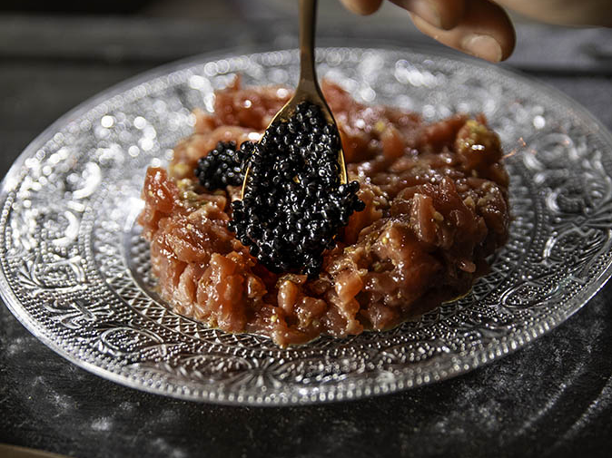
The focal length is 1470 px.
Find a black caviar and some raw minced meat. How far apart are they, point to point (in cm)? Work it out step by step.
Black caviar: pixel (289, 191), depth ≈ 42.2 cm
Raw minced meat: pixel (375, 244), depth ≈ 41.4 cm
Offset in the image plane ≈ 2.9 cm
Depth offset = 42.2 - 41.4 = 0.8 cm
Distance = sqrt(offset in the image plane^2 + depth offset^2) = sqrt(2.9^2 + 0.8^2) = 3.0 cm
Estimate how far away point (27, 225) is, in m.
0.450
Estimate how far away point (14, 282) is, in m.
0.421
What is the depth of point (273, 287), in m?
0.420
